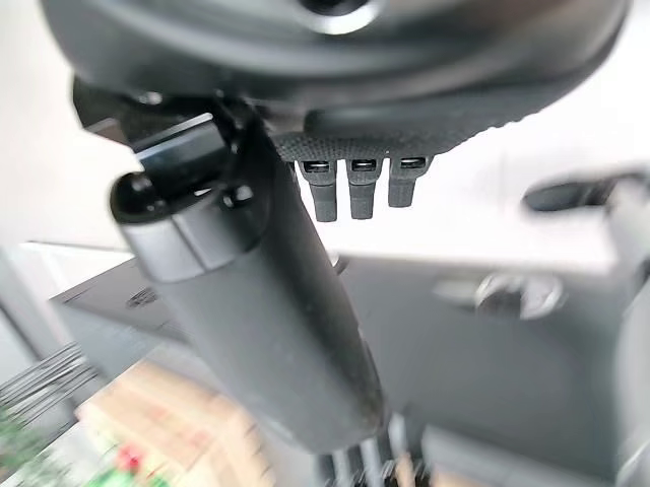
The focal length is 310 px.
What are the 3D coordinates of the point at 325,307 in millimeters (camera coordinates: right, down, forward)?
(0, 13, 72)

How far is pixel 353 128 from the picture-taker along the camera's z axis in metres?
0.061

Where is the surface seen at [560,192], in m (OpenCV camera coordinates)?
(0.391, -0.099, 0.514)

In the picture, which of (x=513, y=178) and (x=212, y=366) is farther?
(x=513, y=178)

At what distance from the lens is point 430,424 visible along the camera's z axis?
1.270ft

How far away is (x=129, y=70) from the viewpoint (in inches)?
1.79

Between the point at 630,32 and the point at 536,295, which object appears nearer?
the point at 630,32

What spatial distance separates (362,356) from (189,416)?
2.167ft

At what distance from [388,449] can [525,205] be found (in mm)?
497

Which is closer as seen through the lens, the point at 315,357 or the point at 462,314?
the point at 315,357

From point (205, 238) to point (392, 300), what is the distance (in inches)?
24.10

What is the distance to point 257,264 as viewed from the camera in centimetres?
5.7

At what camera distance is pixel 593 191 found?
19.33 inches

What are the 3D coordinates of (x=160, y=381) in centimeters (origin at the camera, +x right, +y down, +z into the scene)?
(-34.6, 27.5, 65.0)

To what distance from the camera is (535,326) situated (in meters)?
0.490

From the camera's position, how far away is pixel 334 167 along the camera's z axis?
0.122m

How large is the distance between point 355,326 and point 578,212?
598 mm

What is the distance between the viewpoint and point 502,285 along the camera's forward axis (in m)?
0.597

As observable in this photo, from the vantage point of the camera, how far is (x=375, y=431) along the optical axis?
4.14 inches

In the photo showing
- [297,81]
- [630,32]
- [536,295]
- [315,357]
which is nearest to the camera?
[297,81]

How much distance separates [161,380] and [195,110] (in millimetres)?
739

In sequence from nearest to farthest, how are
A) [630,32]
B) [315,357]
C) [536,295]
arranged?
[315,357] → [630,32] → [536,295]

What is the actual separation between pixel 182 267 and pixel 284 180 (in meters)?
0.026
